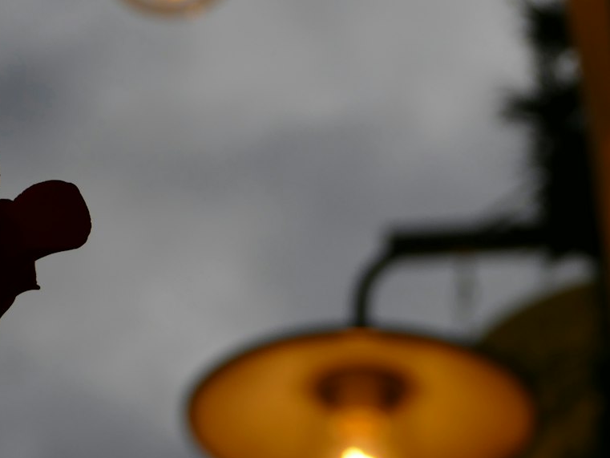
- Can you tell how far the curved metal bracket at [443, 249] is from the camera? I need it in feet.
- 8 feet
